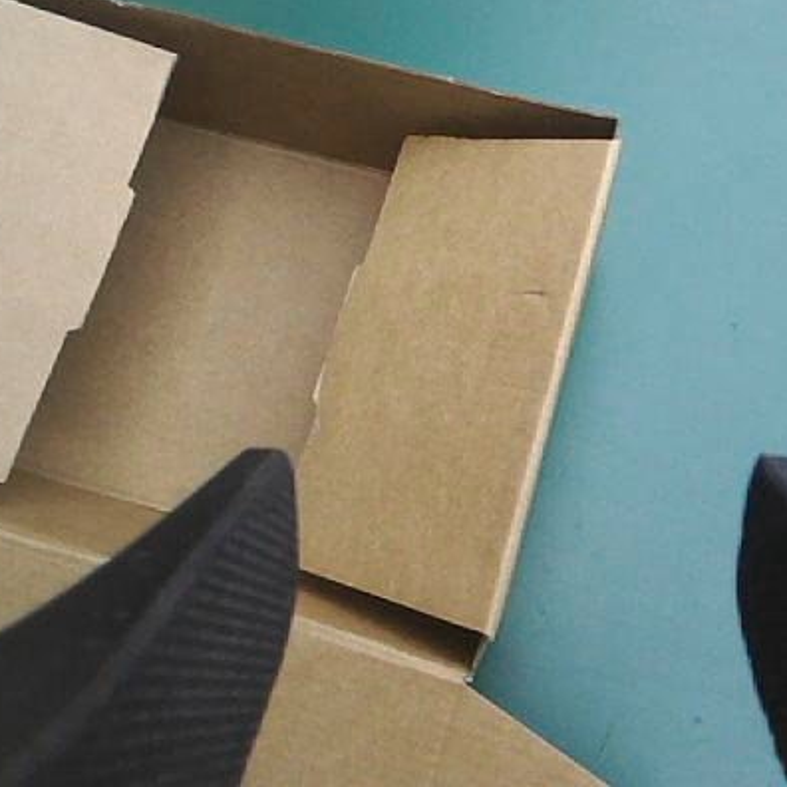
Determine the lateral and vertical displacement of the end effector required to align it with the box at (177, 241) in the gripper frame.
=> left: 16.6 centimeters, down: 8.9 centimeters
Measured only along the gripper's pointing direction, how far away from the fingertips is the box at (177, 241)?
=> 35.6 centimeters
